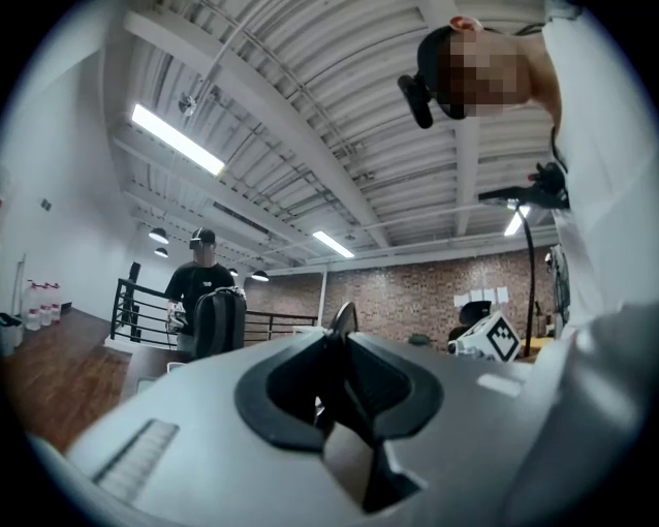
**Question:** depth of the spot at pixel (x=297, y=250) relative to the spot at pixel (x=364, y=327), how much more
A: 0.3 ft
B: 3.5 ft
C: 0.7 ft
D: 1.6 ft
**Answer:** B

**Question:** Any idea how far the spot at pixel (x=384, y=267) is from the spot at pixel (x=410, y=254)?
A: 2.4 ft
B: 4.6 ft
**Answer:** A

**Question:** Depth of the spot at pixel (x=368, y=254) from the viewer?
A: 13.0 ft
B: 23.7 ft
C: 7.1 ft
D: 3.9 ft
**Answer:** A

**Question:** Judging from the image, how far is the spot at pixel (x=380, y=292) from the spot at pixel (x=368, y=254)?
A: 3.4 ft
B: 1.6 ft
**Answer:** A

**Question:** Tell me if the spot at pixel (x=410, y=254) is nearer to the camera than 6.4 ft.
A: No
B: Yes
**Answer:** A

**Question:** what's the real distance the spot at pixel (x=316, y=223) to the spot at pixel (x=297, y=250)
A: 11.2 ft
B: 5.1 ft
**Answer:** B

